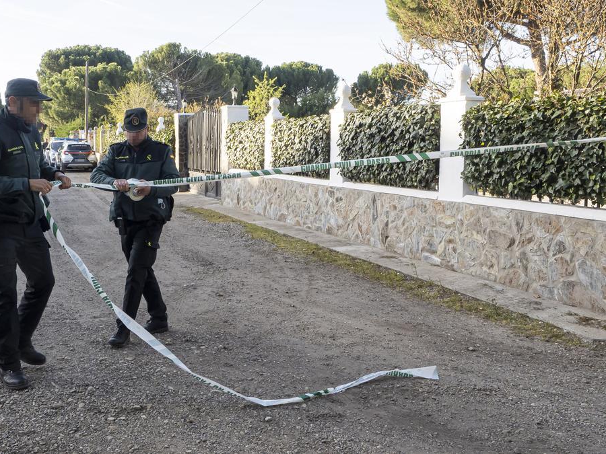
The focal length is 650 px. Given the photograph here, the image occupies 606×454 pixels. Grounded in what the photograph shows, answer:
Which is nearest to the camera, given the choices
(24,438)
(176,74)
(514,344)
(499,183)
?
(24,438)

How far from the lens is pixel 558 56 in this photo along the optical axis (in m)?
12.2

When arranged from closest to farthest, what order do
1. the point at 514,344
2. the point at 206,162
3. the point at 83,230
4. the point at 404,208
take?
the point at 514,344
the point at 404,208
the point at 83,230
the point at 206,162

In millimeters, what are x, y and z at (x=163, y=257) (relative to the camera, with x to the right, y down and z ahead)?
(-1925, 419, 8991)

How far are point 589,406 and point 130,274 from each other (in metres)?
3.36

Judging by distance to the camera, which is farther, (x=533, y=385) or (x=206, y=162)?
(x=206, y=162)

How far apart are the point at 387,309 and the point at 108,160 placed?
2.94m

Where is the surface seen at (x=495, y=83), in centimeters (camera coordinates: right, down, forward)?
(417, -311, 1425)

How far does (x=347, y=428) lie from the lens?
3582 millimetres

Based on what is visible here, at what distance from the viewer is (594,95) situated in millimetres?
6553

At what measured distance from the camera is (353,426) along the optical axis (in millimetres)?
3610

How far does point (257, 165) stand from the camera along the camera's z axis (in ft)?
50.2

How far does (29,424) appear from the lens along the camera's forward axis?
3.57 meters

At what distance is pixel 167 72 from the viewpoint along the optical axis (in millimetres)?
54454

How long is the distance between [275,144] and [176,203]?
13.1ft

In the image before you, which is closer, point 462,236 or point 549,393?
point 549,393

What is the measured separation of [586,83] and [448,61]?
286cm

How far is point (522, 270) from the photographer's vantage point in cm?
700

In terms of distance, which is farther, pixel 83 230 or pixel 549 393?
pixel 83 230

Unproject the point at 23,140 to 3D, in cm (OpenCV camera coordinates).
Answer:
(-186, -57, 431)

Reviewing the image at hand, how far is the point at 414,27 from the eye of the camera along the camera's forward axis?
15.6m

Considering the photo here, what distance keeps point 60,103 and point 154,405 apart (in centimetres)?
6282

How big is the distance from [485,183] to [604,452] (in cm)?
473
